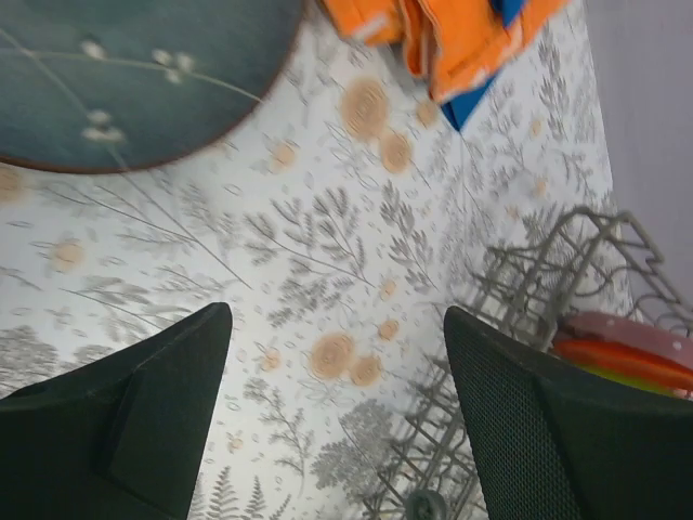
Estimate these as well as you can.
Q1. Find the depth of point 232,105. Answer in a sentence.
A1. Measured from the camera, point 232,105 is 8.5 inches away.

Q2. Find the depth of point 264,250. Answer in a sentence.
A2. Measured from the camera, point 264,250 is 10.8 inches away.

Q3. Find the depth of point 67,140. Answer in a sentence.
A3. Measured from the camera, point 67,140 is 7.4 inches away.

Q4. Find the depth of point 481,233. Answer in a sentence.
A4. Measured from the camera, point 481,233 is 15.0 inches away.

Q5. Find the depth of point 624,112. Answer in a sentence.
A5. Measured from the camera, point 624,112 is 17.1 inches away.

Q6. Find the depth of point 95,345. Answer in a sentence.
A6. Measured from the camera, point 95,345 is 9.3 inches away.

